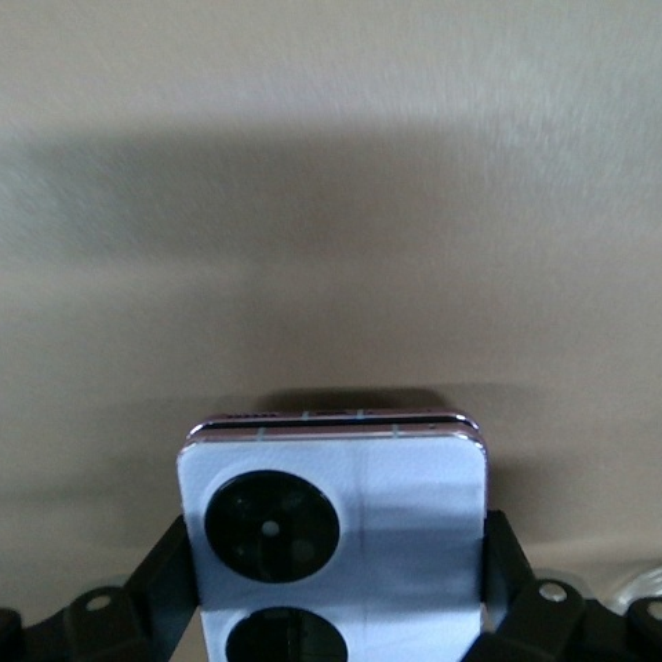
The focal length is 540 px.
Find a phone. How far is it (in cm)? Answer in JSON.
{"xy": [335, 523], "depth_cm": 13.0}
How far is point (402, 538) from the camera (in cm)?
13.3
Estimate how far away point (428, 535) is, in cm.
13.3
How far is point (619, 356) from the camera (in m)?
0.138
